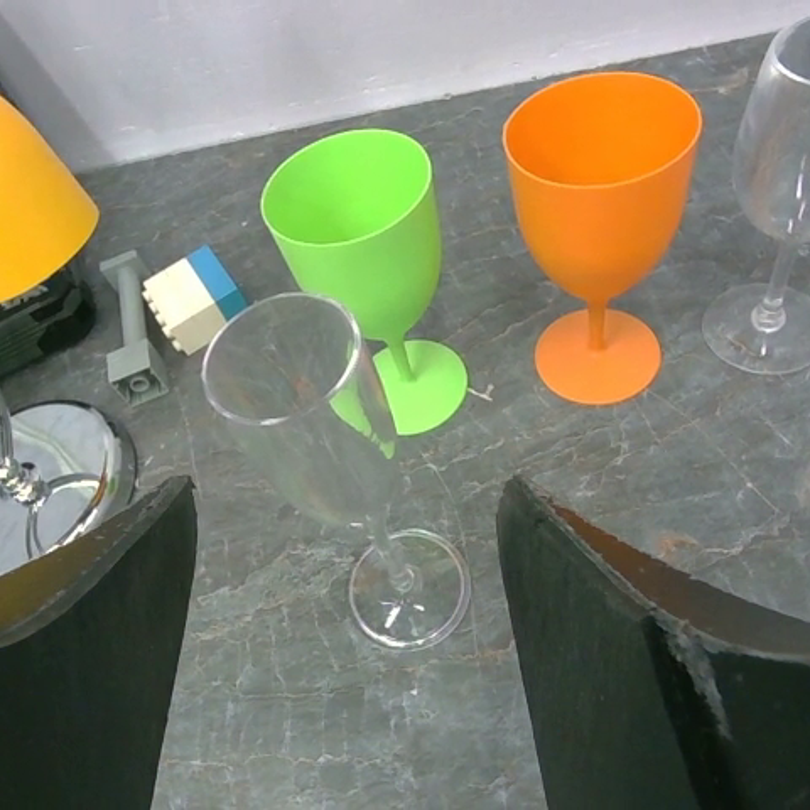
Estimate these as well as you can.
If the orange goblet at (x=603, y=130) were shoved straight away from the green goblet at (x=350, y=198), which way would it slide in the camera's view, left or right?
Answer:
right
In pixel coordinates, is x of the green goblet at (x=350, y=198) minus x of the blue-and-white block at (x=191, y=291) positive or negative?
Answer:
positive
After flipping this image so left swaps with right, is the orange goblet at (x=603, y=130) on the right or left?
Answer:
left
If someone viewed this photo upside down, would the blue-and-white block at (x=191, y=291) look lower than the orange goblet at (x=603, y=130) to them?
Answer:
no
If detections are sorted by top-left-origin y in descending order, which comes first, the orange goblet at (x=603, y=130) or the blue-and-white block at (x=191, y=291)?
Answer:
the blue-and-white block
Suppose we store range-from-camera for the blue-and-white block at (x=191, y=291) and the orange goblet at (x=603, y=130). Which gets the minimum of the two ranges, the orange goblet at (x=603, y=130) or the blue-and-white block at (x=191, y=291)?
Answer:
the orange goblet
